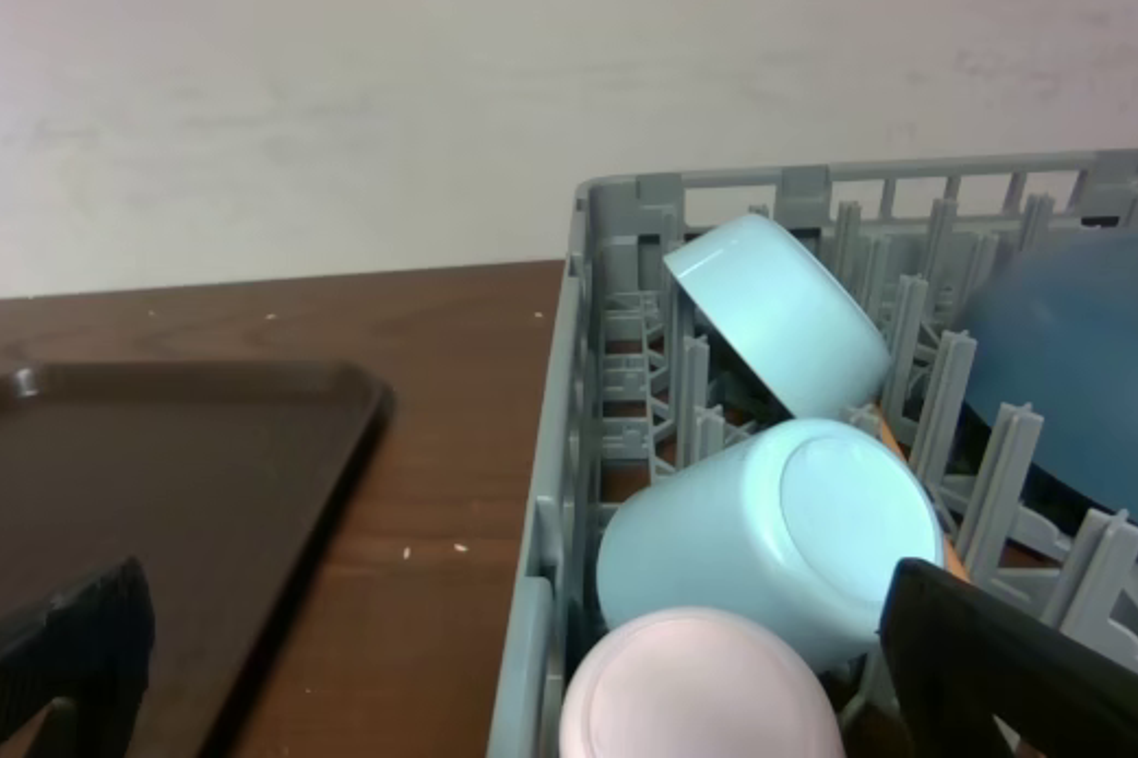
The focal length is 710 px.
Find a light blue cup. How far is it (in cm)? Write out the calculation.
Pixel: (767, 295)
Endpoints: (713, 229), (861, 404)
Size in pixels = sqrt((861 - 713)**2 + (404 - 229)**2) = 229 px
Actual size ~ 9.8 cm
Distance from the camera = focal length * actual size / size in pixels = 710 * 9.8 / 229 = 30.4 cm
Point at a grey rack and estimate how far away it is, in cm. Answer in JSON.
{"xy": [632, 363], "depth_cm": 43.8}
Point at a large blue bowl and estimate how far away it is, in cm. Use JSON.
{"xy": [1097, 322], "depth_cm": 26.3}
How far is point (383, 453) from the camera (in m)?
0.406
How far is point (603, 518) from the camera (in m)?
0.317
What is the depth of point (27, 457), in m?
0.429
